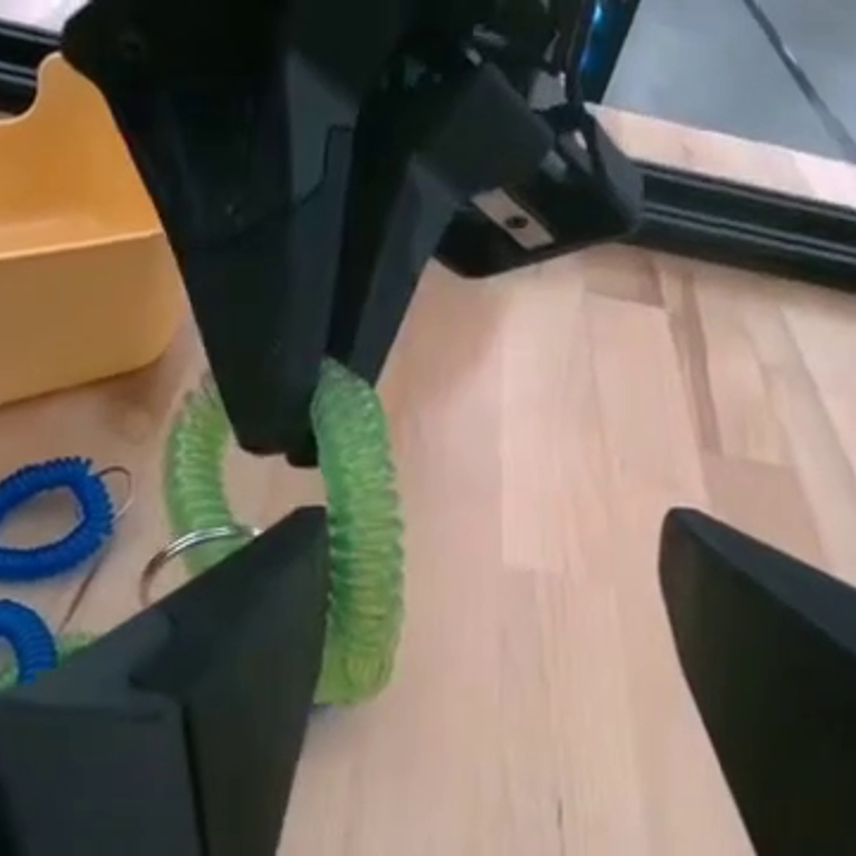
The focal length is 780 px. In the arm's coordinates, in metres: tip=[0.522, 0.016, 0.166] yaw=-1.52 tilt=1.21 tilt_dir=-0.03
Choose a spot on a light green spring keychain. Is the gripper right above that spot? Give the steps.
Light green spring keychain: pixel (348, 552)
Going straight down, the gripper lands: below the image
Offset right in the image: about -0.020 m
Offset up in the image: about 0.001 m
Image right, in the arm's axes = (cos(yaw), sin(yaw)) = (cos(-1.52), sin(-1.52)) = (0.051, -0.999)
Image up, in the arm's axes = (-sin(yaw), cos(yaw)) = (0.999, 0.051)
Move = offset right * image right + offset up * image up = -0.020 * (0.051, -0.999) + 0.001 * (0.999, 0.051) = (0.000, 0.020) m
Goal = tip + move = (0.522, 0.016) + (0.000, 0.020) = (0.522, 0.036) m
Length of the move = sqrt(0.000^2 + 0.020^2) = 0.02000 m
Lined up (within 0.02 m)? 0.02000 >= 0.02, so no
